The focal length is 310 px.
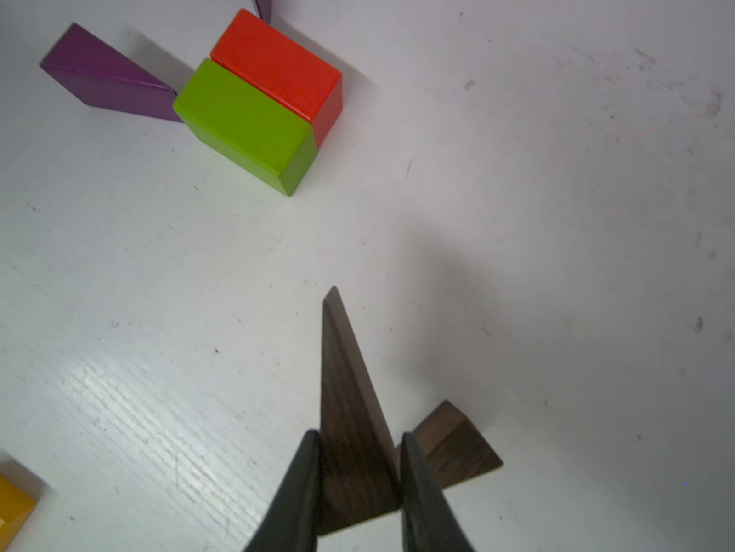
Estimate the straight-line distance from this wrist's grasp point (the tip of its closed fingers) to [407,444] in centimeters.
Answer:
1.8

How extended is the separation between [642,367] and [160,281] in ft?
0.89

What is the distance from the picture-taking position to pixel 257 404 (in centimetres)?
16.0

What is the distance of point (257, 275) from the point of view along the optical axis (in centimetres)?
16.6

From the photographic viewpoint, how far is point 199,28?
0.574 feet

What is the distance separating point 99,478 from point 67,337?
0.224 feet

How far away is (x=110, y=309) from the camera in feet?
0.51

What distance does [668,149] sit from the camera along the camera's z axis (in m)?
0.20

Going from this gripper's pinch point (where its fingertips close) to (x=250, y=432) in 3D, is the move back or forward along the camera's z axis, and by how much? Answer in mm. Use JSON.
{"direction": "forward", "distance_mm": 63}

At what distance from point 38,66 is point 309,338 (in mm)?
209

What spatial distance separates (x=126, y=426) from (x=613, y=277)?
0.28 m

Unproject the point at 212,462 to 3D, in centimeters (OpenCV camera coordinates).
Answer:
(-7.9, 8.9, 15.5)

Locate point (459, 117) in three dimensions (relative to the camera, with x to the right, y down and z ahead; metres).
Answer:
(0.054, -0.088, 0.186)

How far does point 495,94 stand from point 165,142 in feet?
0.64

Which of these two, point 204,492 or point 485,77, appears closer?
point 204,492

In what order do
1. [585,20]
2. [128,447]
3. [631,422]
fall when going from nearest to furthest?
[128,447] < [631,422] < [585,20]

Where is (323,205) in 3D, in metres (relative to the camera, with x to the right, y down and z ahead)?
(-0.025, -0.037, 0.173)

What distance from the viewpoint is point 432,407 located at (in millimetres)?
168

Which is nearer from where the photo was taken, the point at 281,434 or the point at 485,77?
the point at 281,434

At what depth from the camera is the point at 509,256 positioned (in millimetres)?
181

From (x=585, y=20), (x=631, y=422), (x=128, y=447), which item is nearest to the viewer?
(x=128, y=447)

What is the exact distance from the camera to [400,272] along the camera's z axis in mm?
174

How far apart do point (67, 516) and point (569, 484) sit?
258 millimetres

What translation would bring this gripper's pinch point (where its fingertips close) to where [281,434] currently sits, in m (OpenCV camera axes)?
(-0.041, 0.027, 0.064)

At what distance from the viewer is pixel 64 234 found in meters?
0.16

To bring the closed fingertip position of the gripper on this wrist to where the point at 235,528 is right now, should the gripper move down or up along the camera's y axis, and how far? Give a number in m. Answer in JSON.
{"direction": "down", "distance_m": 0.068}

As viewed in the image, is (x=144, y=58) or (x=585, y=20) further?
(x=585, y=20)
